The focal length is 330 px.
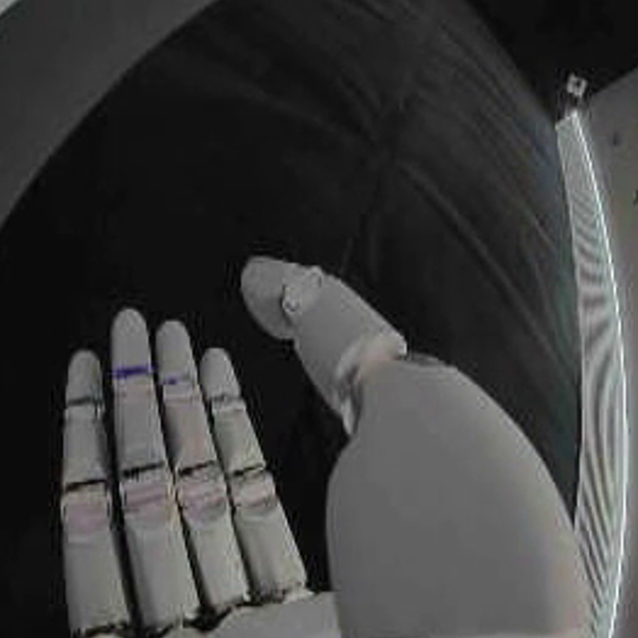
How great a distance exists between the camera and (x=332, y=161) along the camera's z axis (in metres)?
0.819

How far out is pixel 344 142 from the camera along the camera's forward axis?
2.834ft

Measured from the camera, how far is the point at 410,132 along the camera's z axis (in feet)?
3.463

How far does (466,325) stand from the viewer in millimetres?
964

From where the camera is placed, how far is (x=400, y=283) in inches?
33.19

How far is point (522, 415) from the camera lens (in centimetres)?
105.9

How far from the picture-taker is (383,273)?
0.816 m

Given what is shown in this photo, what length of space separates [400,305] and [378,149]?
0.389m

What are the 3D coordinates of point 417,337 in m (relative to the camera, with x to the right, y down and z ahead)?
(0.251, 0.032, 0.827)

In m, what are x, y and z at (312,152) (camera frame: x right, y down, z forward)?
(-0.014, -0.329, 0.791)

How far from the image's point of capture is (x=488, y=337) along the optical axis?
3.351ft

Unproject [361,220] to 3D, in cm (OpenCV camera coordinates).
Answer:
(10.4, -19.8, 81.9)

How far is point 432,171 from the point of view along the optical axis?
1063 mm

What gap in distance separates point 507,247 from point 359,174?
783mm
